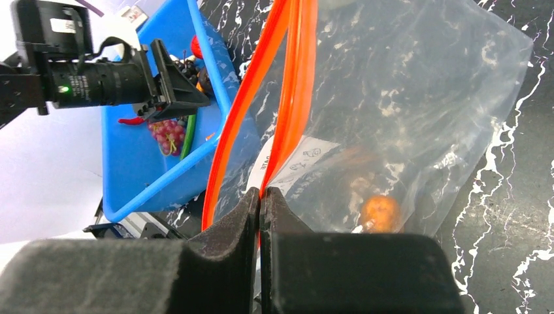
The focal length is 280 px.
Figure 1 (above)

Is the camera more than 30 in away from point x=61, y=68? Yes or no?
no
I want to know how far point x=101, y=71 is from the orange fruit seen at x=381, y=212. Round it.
16 in
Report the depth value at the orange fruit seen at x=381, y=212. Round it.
14 in
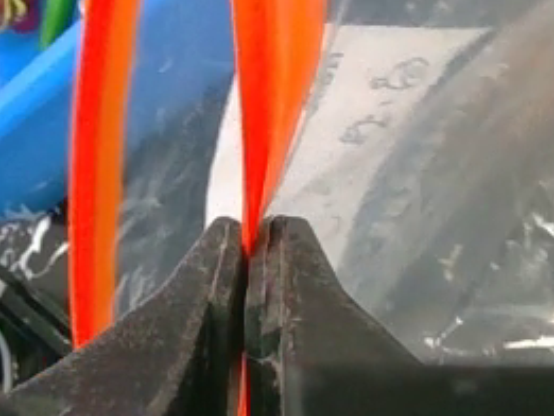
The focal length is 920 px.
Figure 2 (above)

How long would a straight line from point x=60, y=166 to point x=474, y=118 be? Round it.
8 in
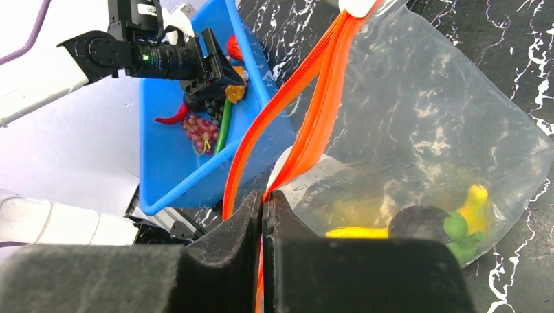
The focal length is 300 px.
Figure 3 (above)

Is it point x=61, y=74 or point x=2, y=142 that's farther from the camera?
point x=2, y=142
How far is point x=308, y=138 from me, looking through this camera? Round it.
5 in
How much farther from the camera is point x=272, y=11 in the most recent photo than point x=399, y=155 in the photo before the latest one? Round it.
11 in
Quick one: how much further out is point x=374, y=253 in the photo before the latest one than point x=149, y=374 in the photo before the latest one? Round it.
13 in
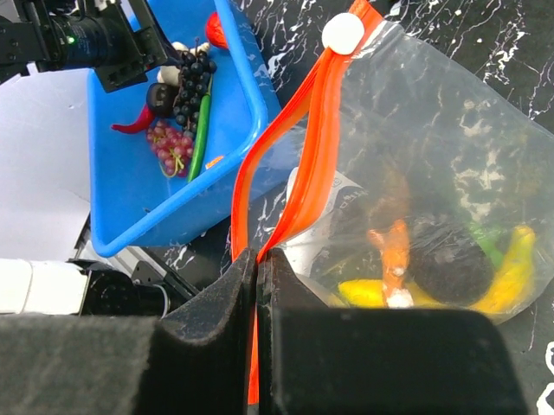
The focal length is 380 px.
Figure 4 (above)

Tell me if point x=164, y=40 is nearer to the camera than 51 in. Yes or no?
yes
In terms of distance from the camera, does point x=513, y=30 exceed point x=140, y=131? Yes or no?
no
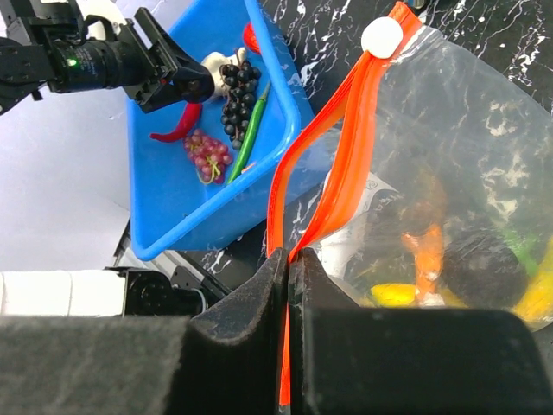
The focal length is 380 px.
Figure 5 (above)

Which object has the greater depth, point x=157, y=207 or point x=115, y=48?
point x=157, y=207
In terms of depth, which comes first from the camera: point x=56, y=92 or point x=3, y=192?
point x=56, y=92
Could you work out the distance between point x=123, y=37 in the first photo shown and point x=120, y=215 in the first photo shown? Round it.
11 in
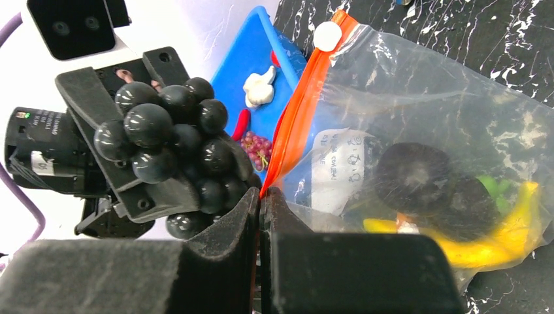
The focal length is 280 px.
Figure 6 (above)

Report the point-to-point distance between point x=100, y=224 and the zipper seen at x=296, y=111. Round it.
10 in
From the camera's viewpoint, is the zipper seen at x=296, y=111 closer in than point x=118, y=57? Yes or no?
yes
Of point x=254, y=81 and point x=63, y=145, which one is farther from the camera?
point x=254, y=81
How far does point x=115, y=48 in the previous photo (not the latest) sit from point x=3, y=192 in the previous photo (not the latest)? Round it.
14 in
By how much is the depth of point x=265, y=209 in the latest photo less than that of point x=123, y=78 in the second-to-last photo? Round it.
15 in
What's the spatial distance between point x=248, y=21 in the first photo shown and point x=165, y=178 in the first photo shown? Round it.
16 in
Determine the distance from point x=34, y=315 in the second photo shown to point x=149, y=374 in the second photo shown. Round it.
19 in
